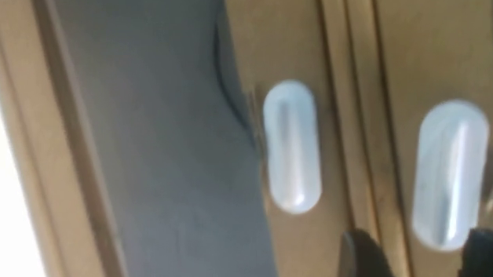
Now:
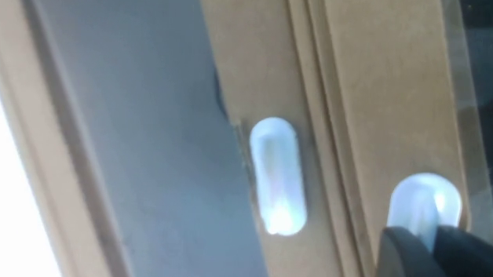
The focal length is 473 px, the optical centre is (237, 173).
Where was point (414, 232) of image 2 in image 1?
moved
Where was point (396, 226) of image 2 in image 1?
moved
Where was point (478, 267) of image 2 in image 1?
on the gripper
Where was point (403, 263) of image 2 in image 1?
on the gripper
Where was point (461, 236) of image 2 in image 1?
on the gripper
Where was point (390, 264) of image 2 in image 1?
on the gripper
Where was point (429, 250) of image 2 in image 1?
on the gripper
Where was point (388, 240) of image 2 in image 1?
on the gripper
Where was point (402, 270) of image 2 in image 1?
on the gripper
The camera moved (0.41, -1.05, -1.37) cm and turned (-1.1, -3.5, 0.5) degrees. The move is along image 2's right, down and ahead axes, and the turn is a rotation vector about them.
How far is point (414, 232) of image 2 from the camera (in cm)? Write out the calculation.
Same point in image 1: it moved, so can't triangulate
Depth by eye ≈ 11.2 cm
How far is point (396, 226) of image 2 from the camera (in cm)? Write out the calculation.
Same point in image 1: it moved, so can't triangulate
Depth by eye ≈ 11.7 cm
